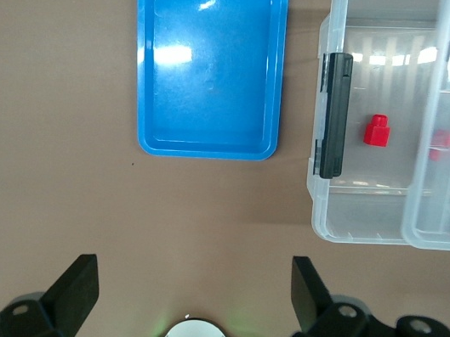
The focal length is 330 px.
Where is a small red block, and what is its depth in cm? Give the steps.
Location: (378, 132)
Opposite edges: (374, 145), (380, 115)
Size in the image = sqrt((380 - 374)^2 + (145 - 115)^2) = 31 px
Real size ≈ 5.6 cm
Distance from the camera = focal length * real size / size in the image = 330 * 5.6 / 31 = 59.6 cm
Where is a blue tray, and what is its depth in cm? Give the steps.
Location: (211, 26)
Opposite edges: (138, 62), (282, 66)
Size in the image = sqrt((282 - 138)^2 + (66 - 62)^2) = 144 px
Real size ≈ 26.0 cm
Distance from the camera = focal length * real size / size in the image = 330 * 26.0 / 144 = 59.6 cm
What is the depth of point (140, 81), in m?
0.606
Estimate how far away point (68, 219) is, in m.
0.693
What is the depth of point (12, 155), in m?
0.668
